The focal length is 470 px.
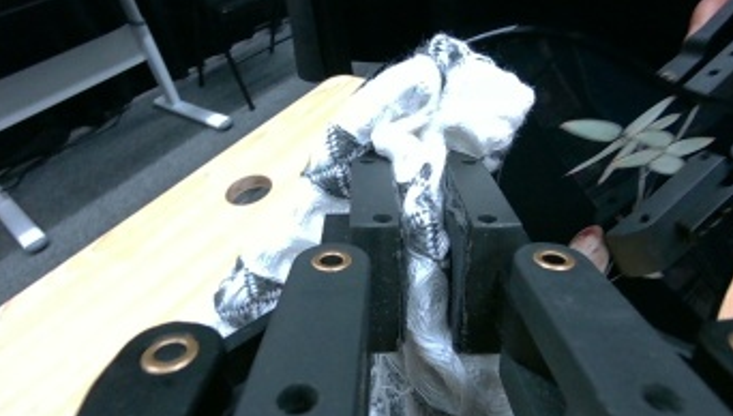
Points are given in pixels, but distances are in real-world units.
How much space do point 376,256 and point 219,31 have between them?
76.74 inches

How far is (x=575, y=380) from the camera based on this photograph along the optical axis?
54mm

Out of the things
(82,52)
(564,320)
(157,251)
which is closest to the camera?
(564,320)

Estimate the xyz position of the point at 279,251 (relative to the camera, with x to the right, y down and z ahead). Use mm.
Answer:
(-20, 10, 109)

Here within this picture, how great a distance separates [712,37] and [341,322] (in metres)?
0.173

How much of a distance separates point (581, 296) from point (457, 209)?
0.030m

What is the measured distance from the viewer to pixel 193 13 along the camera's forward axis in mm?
2003

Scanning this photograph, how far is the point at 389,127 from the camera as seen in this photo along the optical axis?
0.104 metres

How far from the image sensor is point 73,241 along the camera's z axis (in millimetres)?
1503

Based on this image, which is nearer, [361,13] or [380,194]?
[380,194]

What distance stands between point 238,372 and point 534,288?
45 millimetres

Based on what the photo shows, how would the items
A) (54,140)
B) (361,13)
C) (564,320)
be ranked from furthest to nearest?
(54,140) > (361,13) > (564,320)

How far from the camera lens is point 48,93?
1705 millimetres

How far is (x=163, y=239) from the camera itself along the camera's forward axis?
453 mm

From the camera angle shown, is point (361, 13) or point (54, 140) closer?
point (361, 13)

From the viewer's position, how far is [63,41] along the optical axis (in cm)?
175.8

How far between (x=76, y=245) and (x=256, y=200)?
130.0cm

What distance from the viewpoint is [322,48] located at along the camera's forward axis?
1507 mm

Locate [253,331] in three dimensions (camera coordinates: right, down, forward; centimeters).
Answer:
(-1.7, 1.9, 7.2)

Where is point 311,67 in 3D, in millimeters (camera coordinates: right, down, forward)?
(-187, -484, 1603)

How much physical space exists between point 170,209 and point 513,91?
0.449 m

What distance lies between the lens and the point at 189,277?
40.9 cm

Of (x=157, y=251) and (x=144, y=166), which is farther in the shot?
(x=144, y=166)
